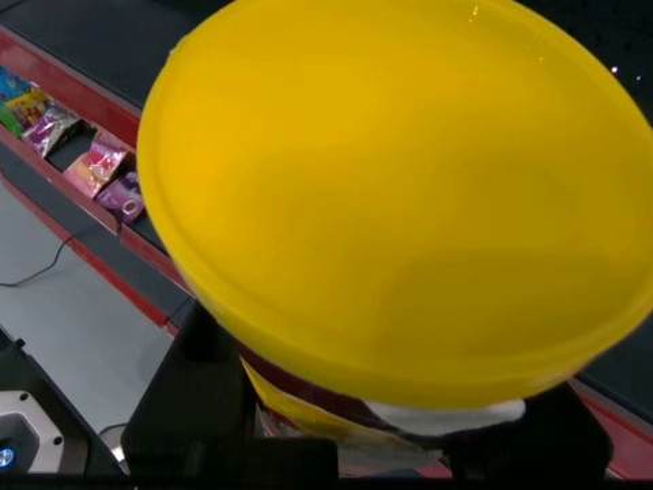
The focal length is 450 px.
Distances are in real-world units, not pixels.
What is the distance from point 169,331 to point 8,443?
0.818 meters

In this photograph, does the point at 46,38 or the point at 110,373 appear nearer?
the point at 46,38

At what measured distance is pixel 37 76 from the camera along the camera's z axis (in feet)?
1.593

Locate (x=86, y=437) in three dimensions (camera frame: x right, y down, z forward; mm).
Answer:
(-222, 178, 398)

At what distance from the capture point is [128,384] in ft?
3.834

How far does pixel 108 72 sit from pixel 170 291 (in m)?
0.841

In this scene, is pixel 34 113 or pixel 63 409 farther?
pixel 34 113

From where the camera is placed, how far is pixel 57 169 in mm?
929

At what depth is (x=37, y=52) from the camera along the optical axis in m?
0.471

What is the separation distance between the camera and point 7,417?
390 millimetres

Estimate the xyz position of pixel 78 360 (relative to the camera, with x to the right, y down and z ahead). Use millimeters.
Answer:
(-697, 322, 1208)

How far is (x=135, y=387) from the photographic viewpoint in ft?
3.827

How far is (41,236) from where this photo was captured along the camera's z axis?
4.528 feet

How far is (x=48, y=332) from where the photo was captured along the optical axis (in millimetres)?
1249

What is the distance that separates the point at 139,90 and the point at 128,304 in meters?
0.987

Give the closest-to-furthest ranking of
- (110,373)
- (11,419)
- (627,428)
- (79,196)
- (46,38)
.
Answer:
1. (627,428)
2. (11,419)
3. (46,38)
4. (79,196)
5. (110,373)

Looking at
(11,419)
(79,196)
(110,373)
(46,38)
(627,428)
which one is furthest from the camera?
(110,373)

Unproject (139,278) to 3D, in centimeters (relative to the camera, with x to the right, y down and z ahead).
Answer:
(-53.0, 9.4, 123.1)

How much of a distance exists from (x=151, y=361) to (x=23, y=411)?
84.5cm

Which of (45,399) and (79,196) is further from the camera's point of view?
(79,196)

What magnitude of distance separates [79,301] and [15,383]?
0.976m

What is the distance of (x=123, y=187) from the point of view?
881 millimetres

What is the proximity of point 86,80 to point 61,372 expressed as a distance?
40.94 inches
